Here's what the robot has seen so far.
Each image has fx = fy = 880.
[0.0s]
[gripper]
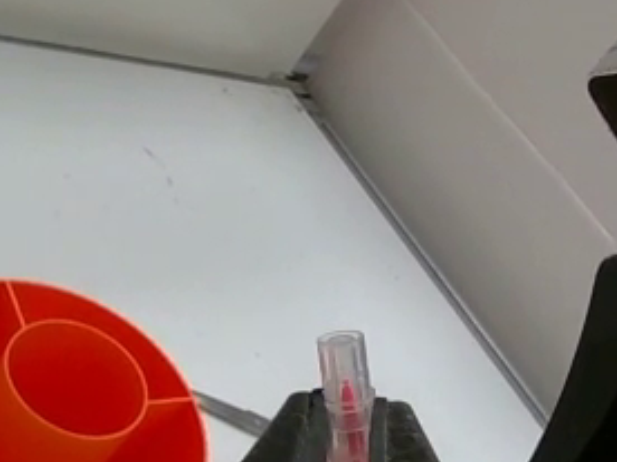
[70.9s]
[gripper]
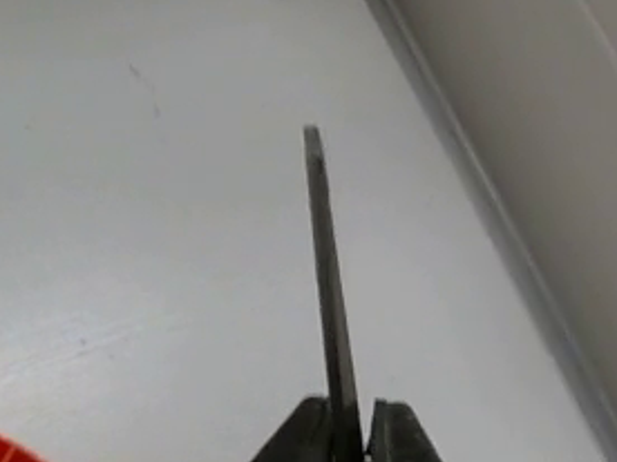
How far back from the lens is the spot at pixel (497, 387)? Approx. 69.2 centimetres.
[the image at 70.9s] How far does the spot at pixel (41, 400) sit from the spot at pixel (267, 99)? Approx. 30.6 centimetres.
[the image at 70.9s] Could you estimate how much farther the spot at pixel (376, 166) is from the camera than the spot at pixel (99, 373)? Approx. 21.2 centimetres.
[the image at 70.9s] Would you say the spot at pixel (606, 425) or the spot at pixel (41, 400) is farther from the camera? The spot at pixel (606, 425).
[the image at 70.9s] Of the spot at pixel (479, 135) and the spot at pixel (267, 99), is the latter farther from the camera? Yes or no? No.
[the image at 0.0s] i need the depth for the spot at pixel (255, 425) Approx. 57.7 centimetres.
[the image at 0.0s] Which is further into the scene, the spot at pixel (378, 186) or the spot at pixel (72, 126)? The spot at pixel (378, 186).
